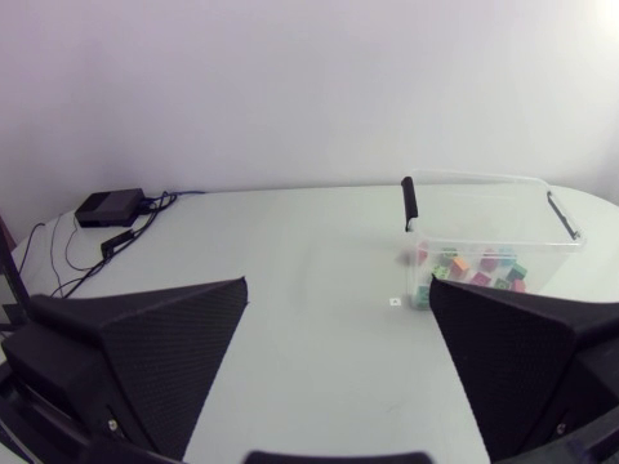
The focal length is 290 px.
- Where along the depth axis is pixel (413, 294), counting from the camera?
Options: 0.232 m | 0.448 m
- 0.448 m
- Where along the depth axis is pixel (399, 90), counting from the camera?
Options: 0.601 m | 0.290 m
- 0.601 m
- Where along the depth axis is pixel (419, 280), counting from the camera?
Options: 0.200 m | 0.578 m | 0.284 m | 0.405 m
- 0.405 m
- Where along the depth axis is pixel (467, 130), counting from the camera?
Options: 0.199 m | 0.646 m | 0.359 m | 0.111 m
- 0.646 m
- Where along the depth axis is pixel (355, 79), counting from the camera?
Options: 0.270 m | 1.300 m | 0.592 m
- 0.592 m
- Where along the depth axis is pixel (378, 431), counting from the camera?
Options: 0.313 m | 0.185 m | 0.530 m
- 0.313 m
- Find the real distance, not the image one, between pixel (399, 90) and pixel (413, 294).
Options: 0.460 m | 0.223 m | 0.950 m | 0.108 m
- 0.460 m
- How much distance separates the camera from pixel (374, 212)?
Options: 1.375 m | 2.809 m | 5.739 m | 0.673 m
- 0.673 m
